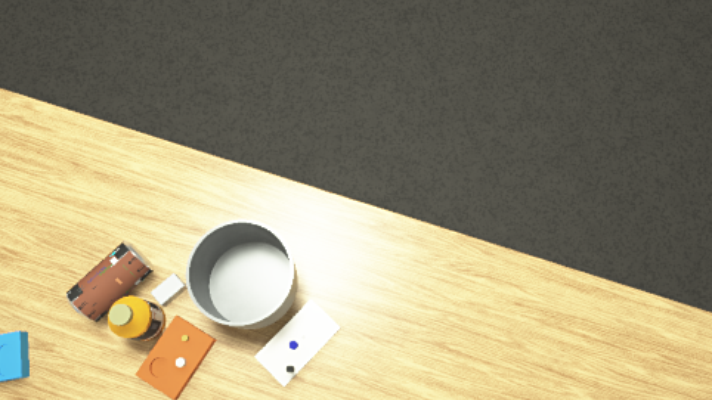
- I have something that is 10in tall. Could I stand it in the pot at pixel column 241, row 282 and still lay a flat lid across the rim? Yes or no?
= no
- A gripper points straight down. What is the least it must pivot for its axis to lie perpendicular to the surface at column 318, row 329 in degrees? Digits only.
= 0
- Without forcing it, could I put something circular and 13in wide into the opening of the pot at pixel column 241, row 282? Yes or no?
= no
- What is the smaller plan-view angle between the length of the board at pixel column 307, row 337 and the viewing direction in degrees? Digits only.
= 42
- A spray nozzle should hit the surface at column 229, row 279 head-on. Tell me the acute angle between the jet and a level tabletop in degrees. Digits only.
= 90
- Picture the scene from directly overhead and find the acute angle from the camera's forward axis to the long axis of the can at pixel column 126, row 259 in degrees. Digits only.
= 42
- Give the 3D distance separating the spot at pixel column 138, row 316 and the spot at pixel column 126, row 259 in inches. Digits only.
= 4
